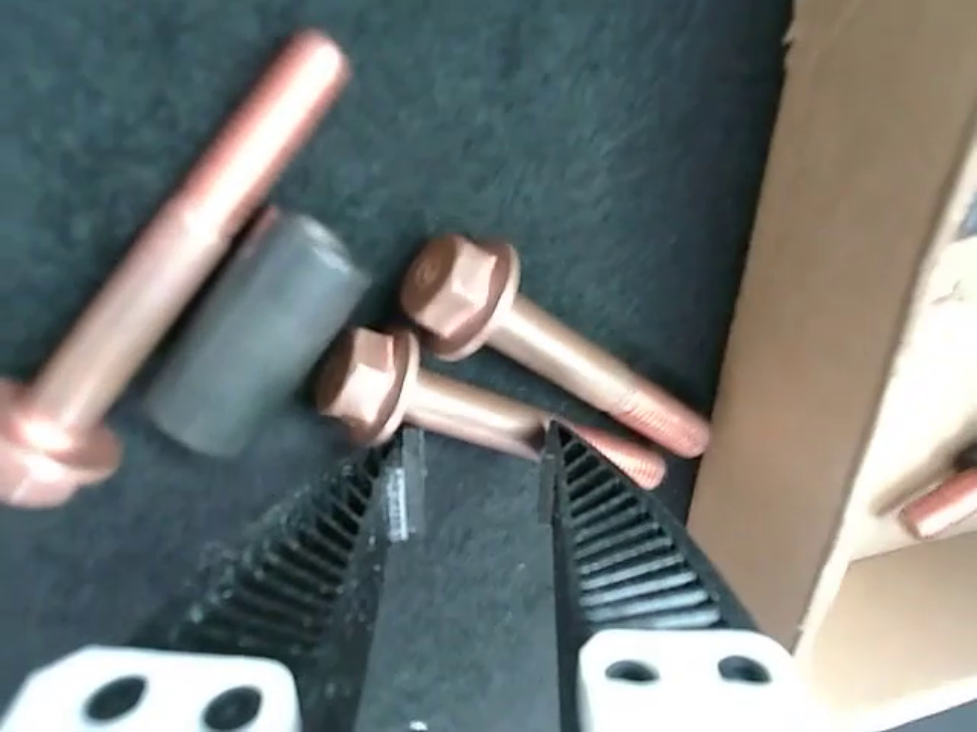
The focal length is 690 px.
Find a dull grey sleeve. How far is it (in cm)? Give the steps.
Location: (252, 359)
Opposite edges: (202, 299), (307, 374)
Span in the image = sqrt((307 - 202)^2 + (374 - 299)^2) = 129 px
Physical span ≈ 2.3 cm
Depth = focal length * physical span / span in the image = 690 * 2.3 / 129 = 12.3 cm
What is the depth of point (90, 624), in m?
0.160
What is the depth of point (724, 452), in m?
0.181
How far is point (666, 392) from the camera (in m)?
0.173
